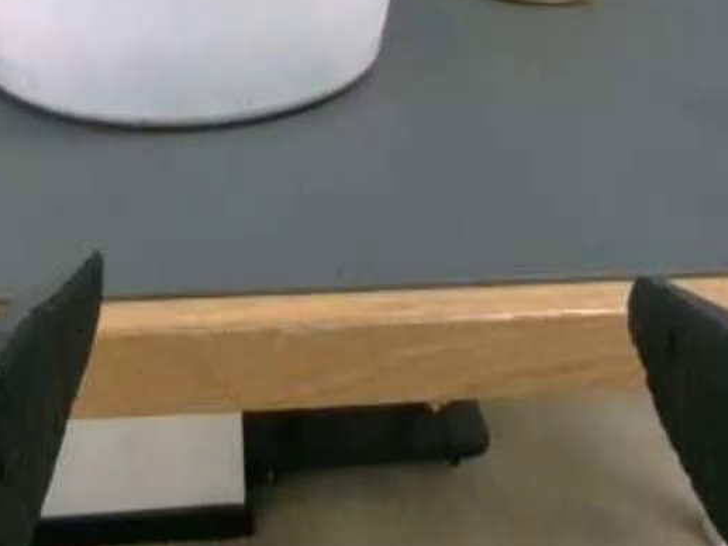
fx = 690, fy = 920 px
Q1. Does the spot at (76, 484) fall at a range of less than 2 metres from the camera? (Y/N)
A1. Y

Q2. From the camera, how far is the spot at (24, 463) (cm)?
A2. 9.6 centimetres

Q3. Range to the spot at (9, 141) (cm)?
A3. 25.8 centimetres

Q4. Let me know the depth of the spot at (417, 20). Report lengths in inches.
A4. 16.1 inches

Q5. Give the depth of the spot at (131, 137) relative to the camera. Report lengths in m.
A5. 0.268 metres

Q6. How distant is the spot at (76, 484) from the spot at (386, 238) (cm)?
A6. 101.2 centimetres

